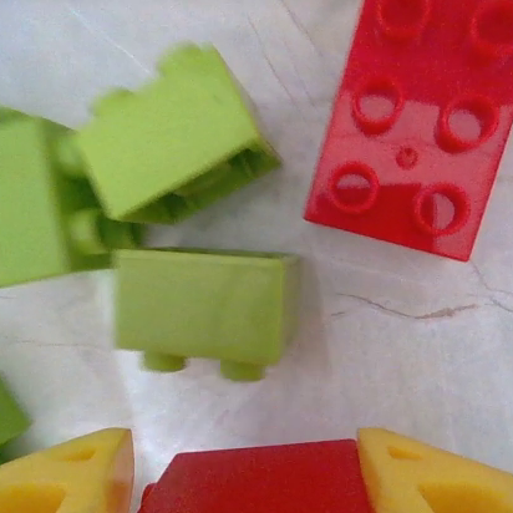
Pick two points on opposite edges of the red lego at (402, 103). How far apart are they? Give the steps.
Physical size ≈ 3.1 cm
Edge pixels: (340, 86), (507, 134)
Size in pixels = √((507 − 340)² + (134 − 86)²) = 174 px
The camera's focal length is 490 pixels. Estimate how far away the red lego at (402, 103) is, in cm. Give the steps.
Depth = focal length × physical size ÷ size in pixels = 490 × 3.1 ÷ 174 = 8.7 cm
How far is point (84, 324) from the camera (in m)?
0.129
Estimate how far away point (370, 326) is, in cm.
11.2
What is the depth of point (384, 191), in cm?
9.1
